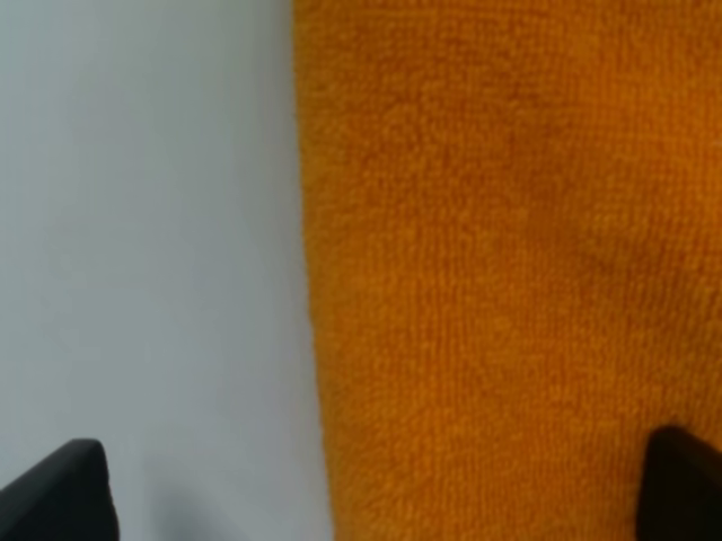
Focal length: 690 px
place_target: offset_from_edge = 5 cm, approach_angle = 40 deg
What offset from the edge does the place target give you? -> 5 cm
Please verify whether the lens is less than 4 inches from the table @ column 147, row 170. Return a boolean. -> False
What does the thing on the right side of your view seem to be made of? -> It seems to be made of soft, fuzzy fabric, like terry cloth.
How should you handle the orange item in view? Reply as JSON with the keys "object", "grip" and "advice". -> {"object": "orange cloth", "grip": "pinch a fold or the edge between the fingertips", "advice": "Close firmly enough that the soft fabric doesn't slip, then lift slowly and avoid scraping the surface below."}
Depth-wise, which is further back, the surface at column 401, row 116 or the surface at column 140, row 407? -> surface at column 140, row 407
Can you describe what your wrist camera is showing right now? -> I'm looking closely at an orange, ribbed cloth that looks like a towel, lying on a plain pale surface. The cloth fills the right side of the view, and its edge runs roughly from top to bottom. The dark tips of my gripper show at the two lower corners.
